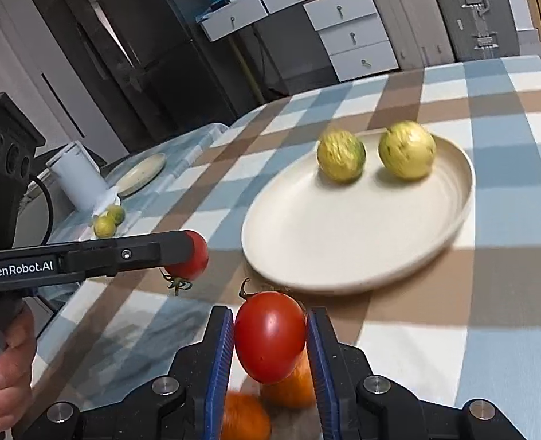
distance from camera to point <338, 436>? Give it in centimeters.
approximately 6.8 cm
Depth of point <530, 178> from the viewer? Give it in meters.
approximately 0.228 m
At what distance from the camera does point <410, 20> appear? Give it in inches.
approximately 55.1 in
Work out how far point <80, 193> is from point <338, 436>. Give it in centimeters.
approximately 123.3 cm
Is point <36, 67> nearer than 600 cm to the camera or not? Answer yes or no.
yes
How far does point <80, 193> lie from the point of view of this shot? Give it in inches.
approximately 43.0 in
